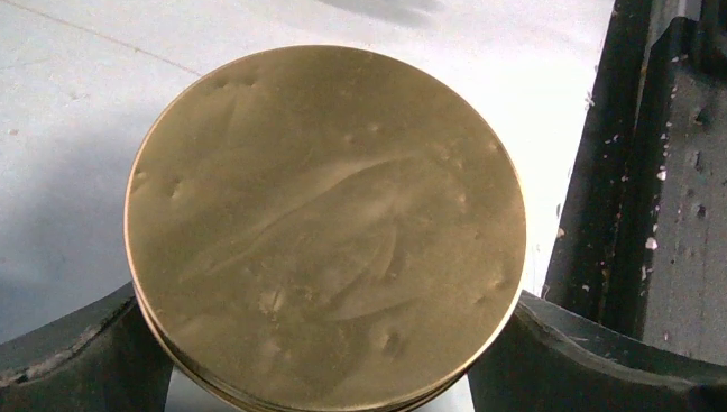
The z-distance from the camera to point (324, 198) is 9.6 centimetres.
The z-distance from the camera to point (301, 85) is 10.8 centimetres.
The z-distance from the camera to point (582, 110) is 20.7 centimetres.
